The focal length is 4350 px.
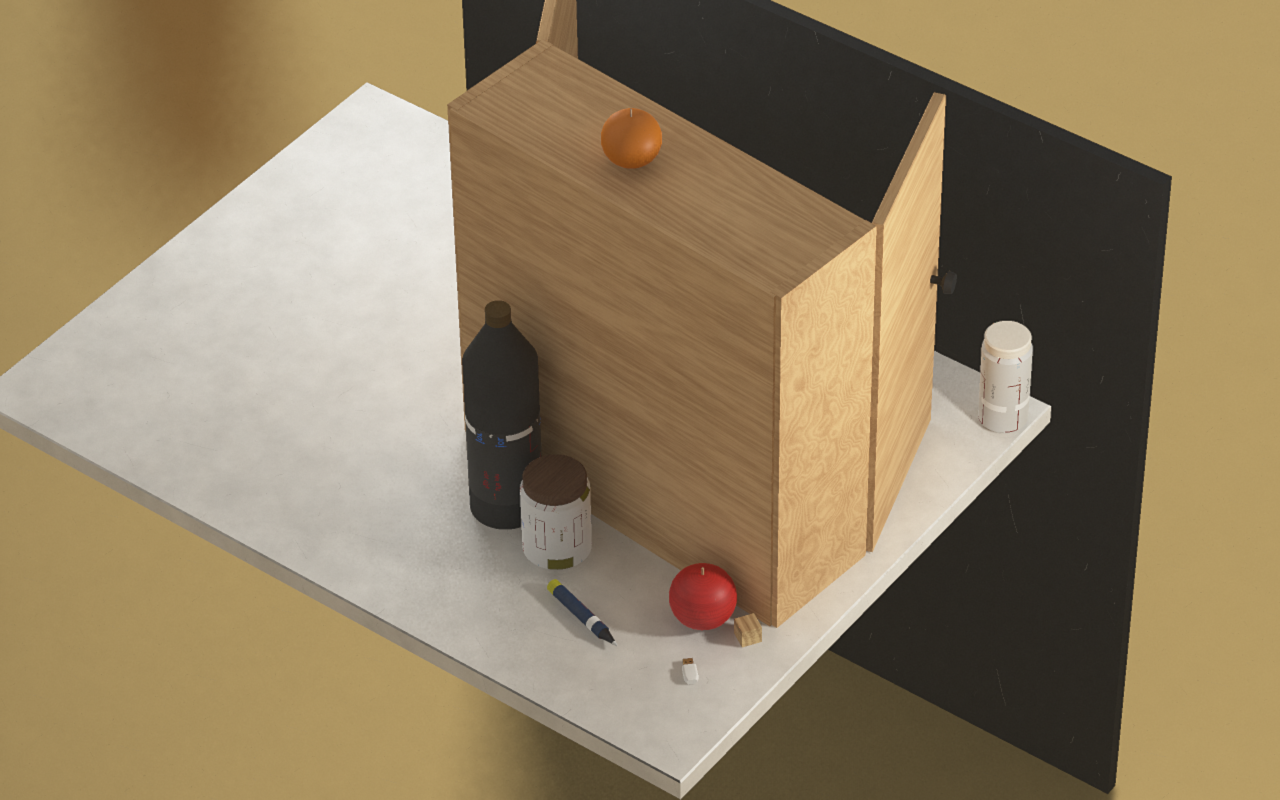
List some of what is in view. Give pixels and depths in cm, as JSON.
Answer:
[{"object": "marker", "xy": [580, 611], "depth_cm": 503.3}, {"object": "jar", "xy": [1005, 377], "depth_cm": 519.8}]

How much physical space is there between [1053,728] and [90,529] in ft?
4.829

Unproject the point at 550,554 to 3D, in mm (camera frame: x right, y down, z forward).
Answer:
(-105, 180, 5081)

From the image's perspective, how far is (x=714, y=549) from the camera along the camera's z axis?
5.029 m

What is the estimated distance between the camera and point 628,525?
5130 millimetres

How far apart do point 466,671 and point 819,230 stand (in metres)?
0.677

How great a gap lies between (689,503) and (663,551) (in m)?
0.113

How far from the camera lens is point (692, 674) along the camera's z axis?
16.290 ft

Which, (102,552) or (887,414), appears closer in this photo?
(887,414)

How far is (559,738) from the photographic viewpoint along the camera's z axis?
6123mm

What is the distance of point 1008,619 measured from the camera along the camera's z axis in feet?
19.516

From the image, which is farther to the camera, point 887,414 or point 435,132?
point 435,132

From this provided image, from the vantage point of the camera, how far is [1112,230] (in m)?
5.384

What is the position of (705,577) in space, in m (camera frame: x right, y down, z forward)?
(0.075, 0.204, 4.991)

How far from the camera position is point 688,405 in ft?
16.109

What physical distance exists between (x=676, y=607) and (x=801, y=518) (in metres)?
0.181

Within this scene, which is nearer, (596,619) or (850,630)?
(596,619)

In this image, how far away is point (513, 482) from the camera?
200.98 inches
